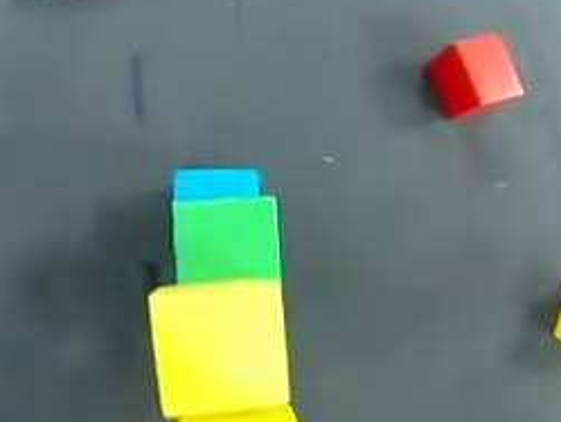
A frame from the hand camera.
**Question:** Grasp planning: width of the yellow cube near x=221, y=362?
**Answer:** The true width of the yellow cube near x=221, y=362 is 30 millimeters.

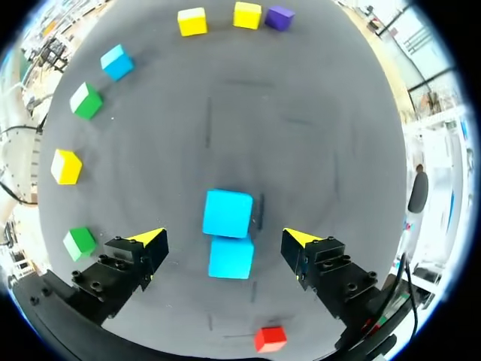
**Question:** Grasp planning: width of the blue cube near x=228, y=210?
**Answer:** The true width of the blue cube near x=228, y=210 is 30 millimeters.

